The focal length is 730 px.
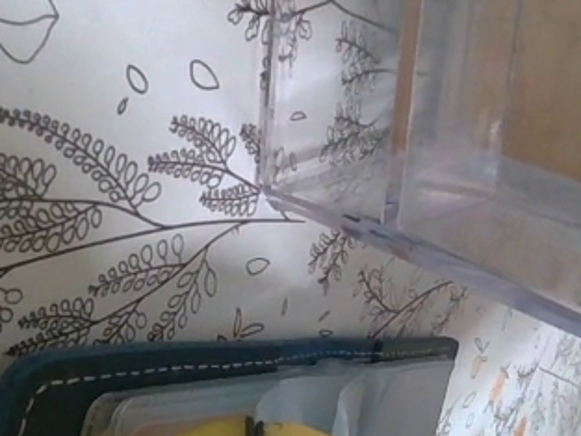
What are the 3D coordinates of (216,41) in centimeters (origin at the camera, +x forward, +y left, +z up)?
(10.2, 1.1, 2.5)

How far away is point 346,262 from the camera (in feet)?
0.501

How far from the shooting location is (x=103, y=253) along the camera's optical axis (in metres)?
0.093

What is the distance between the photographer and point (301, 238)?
0.445 ft

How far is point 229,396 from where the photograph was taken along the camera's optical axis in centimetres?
11.8

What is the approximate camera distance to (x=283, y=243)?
130 millimetres

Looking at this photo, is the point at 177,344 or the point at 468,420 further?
the point at 468,420

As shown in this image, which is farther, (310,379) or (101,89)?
(310,379)

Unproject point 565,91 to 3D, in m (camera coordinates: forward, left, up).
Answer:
(0.109, -0.041, 0.019)

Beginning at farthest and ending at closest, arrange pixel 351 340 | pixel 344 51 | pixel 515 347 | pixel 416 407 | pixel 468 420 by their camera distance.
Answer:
pixel 515 347
pixel 468 420
pixel 416 407
pixel 351 340
pixel 344 51

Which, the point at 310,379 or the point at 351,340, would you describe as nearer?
the point at 310,379

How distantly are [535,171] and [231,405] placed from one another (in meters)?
0.061

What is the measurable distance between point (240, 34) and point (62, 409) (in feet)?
0.191

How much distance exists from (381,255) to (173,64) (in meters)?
0.086

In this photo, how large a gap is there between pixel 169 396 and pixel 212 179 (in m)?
0.033

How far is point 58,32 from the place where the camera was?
80mm

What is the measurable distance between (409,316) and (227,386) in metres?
0.084

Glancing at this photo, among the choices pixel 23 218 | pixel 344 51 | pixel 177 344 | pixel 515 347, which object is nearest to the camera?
pixel 23 218

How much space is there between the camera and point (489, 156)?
120 mm

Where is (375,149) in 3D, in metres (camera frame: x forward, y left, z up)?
(0.152, -0.018, 0.014)

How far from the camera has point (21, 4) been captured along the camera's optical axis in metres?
0.075

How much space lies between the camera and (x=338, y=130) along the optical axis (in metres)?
0.138

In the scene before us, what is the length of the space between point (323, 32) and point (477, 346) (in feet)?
0.517
